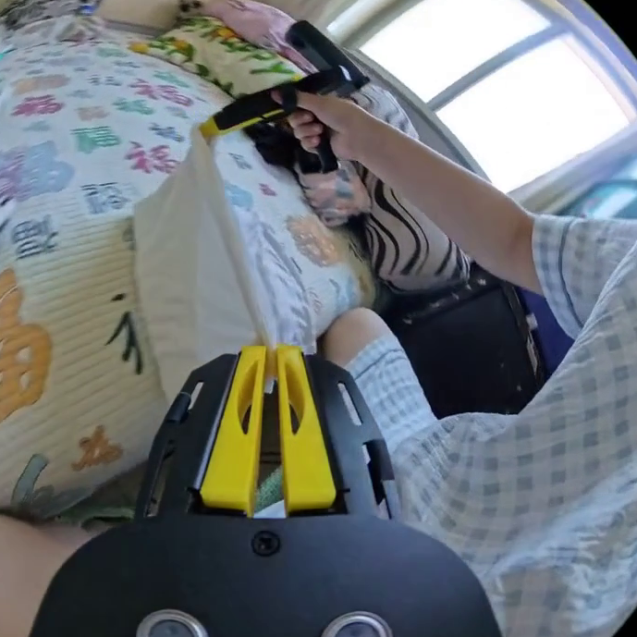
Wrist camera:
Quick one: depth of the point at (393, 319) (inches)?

33.5 inches.

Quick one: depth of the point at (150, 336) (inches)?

10.3 inches.

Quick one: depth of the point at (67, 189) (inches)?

9.6 inches.

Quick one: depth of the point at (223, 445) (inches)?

2.7 inches.

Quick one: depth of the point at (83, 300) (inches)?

8.7 inches.

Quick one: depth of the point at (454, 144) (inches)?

42.7 inches.

